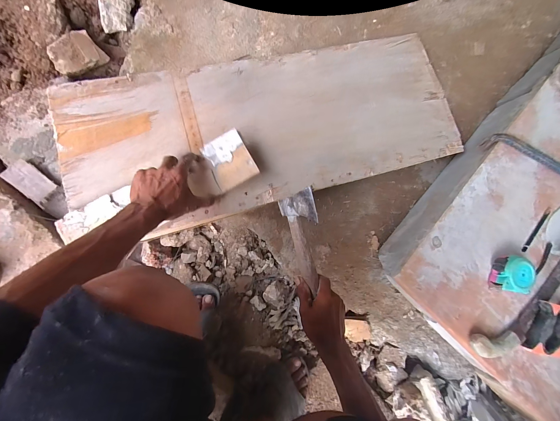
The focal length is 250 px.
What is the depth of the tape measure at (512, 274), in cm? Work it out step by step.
Edge pixels: (488, 275), (536, 275)
True size ≈ 10.1 cm
Size in pixels = 536 - 488 = 48 px
Depth = focal length * true size / size in pixels = 250 * 10.1 / 48 = 52.6 cm
